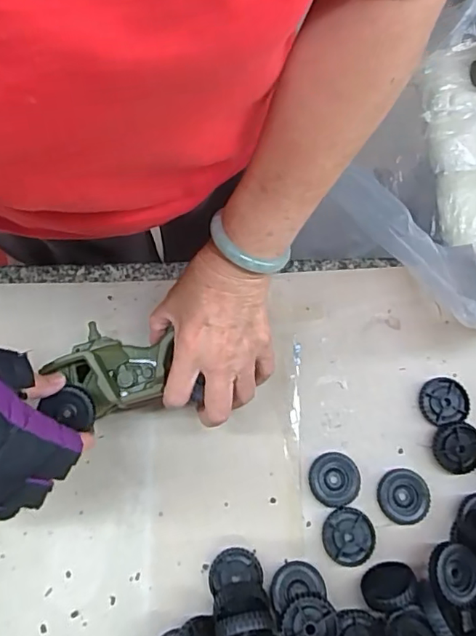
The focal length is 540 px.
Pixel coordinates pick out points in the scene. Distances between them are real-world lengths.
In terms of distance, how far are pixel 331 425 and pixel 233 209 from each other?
0.754 feet

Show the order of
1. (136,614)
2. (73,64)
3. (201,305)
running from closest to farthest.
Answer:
(73,64) → (201,305) → (136,614)

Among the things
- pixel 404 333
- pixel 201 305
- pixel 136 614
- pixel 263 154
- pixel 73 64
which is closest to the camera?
pixel 73 64

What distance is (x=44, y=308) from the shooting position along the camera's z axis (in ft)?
1.788

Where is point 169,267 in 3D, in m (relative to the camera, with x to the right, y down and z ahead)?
(-0.069, -0.053, 0.540)

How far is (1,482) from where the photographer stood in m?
0.365

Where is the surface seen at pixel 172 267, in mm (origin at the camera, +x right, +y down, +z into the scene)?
(-66, -53, 541)

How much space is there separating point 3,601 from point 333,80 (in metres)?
0.487

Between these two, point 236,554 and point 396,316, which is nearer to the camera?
point 236,554

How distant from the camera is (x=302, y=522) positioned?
490 mm

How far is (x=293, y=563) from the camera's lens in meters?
0.473

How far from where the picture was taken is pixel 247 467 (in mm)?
500

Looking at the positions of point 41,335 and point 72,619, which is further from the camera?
point 41,335

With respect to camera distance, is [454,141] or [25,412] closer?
[25,412]

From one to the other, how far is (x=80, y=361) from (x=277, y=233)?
19.9cm

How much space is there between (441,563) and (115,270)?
0.385 m

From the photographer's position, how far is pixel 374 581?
0.461 metres

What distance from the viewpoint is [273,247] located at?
0.403 metres

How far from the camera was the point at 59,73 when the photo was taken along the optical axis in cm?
18.2

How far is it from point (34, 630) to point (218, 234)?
0.360 metres

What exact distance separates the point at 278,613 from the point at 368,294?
28.8cm

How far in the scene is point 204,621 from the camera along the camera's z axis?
0.462 m

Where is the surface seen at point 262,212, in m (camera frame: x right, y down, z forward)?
(0.018, -0.076, 0.378)
